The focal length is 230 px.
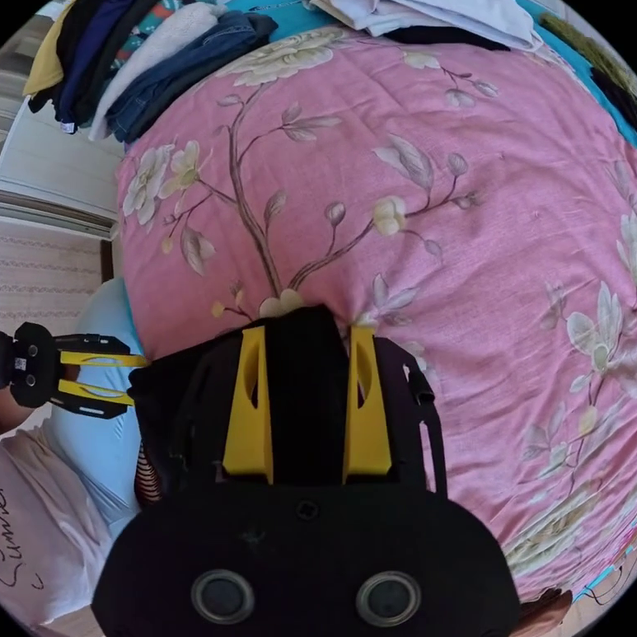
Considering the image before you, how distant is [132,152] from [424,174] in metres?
0.497

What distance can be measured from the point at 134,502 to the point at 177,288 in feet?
1.892

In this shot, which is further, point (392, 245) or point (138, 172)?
point (138, 172)

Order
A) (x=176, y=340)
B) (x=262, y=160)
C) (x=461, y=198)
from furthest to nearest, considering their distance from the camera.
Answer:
(x=176, y=340) > (x=262, y=160) > (x=461, y=198)

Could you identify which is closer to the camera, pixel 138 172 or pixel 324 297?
pixel 324 297

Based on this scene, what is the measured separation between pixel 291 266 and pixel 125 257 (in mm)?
294

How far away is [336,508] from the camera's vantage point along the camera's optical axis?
0.140 ft

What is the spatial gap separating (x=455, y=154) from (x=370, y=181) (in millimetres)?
91

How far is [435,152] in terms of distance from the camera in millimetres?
167

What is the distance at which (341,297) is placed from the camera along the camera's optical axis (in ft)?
0.609

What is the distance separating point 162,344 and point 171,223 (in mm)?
153

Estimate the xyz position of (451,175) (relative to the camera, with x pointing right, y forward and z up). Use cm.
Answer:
(11.9, 16.5, 12.7)

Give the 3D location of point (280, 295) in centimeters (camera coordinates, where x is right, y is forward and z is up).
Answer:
(-3.3, 20.0, 2.0)

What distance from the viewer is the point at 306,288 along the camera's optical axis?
19.3 cm

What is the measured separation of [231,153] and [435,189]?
0.694 ft

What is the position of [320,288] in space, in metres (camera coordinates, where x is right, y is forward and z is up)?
(0.002, 0.190, 0.025)

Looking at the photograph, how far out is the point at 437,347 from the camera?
0.567 ft

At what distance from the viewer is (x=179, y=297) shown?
0.779 ft

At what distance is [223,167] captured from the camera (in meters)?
0.211

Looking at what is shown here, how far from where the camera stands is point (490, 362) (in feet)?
0.539

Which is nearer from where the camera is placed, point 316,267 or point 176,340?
point 316,267

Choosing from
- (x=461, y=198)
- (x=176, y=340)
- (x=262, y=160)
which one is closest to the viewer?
(x=461, y=198)

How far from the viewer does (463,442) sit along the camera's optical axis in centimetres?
17.0
